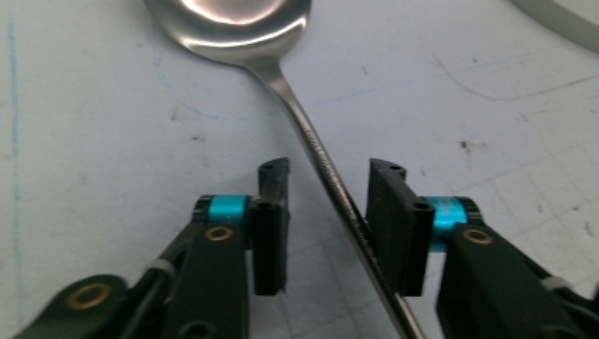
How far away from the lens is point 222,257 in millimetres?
61

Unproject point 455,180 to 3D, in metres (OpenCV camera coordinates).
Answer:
(0.065, 0.004, 0.128)

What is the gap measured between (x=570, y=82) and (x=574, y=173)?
0.061 metres

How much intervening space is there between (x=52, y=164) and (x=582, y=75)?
0.851ft

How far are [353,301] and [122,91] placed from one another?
4.76 inches

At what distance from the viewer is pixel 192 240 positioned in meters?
0.066

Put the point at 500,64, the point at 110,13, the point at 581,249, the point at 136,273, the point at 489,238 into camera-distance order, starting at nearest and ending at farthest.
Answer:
1. the point at 489,238
2. the point at 136,273
3. the point at 581,249
4. the point at 110,13
5. the point at 500,64

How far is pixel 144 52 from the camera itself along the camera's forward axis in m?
0.136

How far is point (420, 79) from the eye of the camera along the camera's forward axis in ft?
0.497

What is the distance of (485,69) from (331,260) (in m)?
0.134

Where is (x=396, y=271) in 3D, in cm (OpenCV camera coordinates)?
(2.4, 2.6, 7.6)

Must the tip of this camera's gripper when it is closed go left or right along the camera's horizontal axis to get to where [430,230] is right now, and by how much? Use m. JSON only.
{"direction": "right", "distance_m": 0.020}

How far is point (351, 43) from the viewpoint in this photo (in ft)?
0.513

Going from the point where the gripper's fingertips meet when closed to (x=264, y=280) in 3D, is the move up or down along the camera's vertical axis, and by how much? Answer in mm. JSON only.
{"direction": "down", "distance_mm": 19}

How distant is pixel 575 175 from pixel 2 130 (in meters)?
0.236

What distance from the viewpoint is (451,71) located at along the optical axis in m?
0.157

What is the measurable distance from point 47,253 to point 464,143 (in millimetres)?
163

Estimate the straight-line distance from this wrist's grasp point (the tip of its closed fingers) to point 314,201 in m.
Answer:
0.006

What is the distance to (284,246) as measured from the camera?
79 millimetres

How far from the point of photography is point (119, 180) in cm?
10.9

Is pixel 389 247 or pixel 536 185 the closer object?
pixel 389 247

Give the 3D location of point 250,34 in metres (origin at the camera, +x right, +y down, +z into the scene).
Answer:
(-0.023, -0.064, 0.145)

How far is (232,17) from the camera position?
0.144m

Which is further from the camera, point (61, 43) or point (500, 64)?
point (500, 64)

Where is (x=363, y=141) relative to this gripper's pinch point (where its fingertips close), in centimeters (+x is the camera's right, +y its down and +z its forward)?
(1.8, -1.9, 1.7)

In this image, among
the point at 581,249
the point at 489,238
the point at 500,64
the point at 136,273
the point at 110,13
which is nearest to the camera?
the point at 489,238

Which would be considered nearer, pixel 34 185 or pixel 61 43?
pixel 34 185
